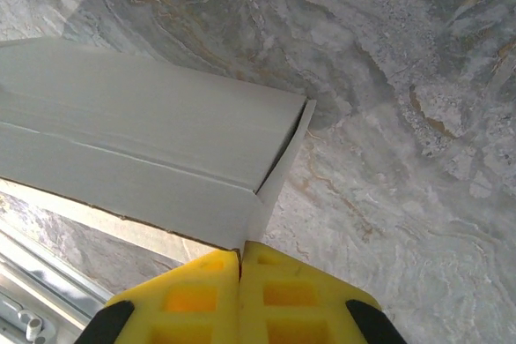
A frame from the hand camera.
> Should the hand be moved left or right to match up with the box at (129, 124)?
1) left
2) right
1
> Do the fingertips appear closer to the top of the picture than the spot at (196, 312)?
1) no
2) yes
2
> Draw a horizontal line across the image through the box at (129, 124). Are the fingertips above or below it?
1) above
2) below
2
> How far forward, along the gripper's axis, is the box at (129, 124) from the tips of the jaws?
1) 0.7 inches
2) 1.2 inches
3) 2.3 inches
3
